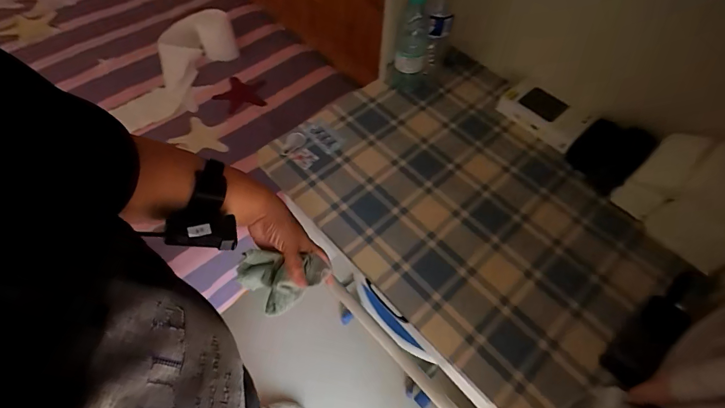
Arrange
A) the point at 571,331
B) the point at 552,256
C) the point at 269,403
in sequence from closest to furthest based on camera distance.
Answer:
the point at 571,331, the point at 552,256, the point at 269,403

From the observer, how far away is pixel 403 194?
712 millimetres

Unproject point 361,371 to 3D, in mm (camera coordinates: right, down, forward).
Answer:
(-2, 543, 1204)

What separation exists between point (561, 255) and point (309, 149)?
1.689 feet

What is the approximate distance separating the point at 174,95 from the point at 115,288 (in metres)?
1.117

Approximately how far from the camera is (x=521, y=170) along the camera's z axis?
747mm

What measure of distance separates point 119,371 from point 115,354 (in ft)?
0.033

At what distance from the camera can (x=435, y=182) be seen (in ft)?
2.375

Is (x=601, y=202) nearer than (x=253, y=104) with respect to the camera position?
Yes

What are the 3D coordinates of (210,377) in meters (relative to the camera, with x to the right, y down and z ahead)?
(-0.107, 0.122, 0.261)

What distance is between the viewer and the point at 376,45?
1.383 m

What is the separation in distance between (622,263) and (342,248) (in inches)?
19.06

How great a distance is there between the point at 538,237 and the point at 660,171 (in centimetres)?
22.1

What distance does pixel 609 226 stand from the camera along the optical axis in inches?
26.41

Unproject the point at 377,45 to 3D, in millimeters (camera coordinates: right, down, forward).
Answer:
(57, -590, 1379)

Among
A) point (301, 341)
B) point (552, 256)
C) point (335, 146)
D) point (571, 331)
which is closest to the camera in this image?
point (571, 331)

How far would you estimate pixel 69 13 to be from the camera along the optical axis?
1555 mm

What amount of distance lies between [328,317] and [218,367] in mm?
1043

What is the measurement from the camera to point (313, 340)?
4.144 feet

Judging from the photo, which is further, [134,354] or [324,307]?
[324,307]

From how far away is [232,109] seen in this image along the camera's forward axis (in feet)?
3.881

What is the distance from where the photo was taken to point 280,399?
1.148 metres

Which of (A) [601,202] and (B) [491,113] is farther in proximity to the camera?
(B) [491,113]
